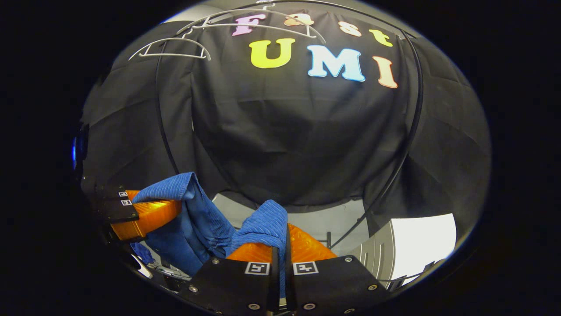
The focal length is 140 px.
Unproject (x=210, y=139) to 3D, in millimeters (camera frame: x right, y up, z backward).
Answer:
(-480, 169, -857)

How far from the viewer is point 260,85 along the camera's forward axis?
698mm

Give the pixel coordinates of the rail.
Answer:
(405, 149)

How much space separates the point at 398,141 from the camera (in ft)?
2.445

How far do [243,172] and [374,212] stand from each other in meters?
1.209

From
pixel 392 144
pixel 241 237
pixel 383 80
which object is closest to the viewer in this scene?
pixel 241 237

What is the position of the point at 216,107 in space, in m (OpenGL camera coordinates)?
(-0.416, 0.387, -0.769)

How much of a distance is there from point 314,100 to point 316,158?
387 mm

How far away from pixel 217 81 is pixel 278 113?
1.577 feet

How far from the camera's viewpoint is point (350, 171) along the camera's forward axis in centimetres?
88.8

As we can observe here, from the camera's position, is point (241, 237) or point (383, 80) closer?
point (241, 237)

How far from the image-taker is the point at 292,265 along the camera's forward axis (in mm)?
65

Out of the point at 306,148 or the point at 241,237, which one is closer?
the point at 241,237

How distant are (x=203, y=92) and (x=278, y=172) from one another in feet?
2.601

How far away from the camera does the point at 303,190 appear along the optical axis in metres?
0.929

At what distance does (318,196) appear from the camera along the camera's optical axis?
0.964 m

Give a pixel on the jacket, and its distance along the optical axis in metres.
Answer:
(262, 228), 0.111 metres

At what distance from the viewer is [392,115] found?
689mm

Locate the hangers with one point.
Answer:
[170, 45]

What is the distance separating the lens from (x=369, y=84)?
61.2 cm
